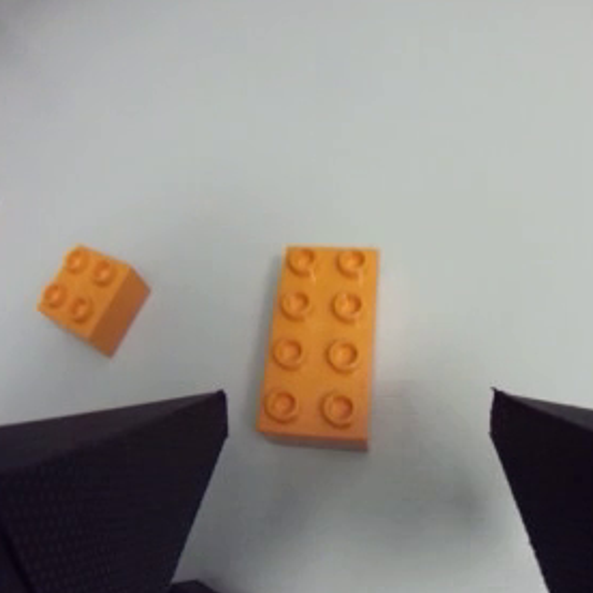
What would you say the width of the long orange brick is (metres)? Answer in JSON. -> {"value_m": 0.03}
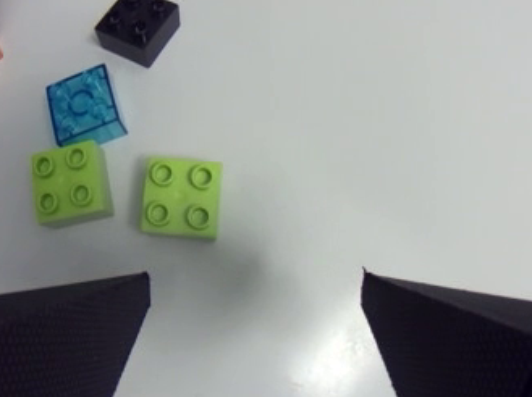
What would you say the width of one of the green bricks is (metres)? Answer in JSON. -> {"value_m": 0.03}
